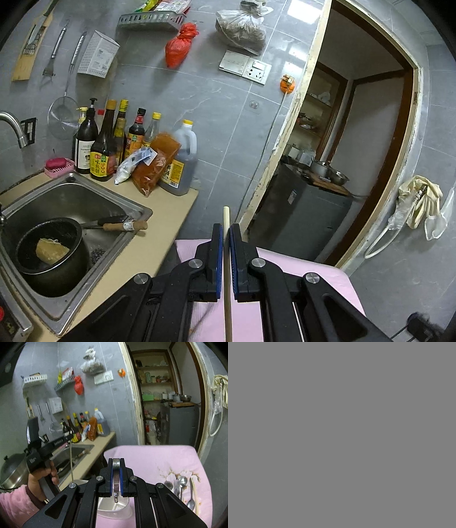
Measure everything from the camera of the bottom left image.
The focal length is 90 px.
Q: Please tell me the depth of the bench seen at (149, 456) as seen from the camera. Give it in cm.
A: That's 42.3 cm.
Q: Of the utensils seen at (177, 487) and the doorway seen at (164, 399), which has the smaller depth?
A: The utensils is nearer.
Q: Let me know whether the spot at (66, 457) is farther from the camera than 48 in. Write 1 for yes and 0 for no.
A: 0
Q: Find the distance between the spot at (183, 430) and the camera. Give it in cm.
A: About 89.7 cm.
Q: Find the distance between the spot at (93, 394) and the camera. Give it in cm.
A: Roughly 71.2 cm from the viewpoint.
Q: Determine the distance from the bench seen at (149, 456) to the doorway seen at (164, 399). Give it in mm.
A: Roughly 1625 mm.
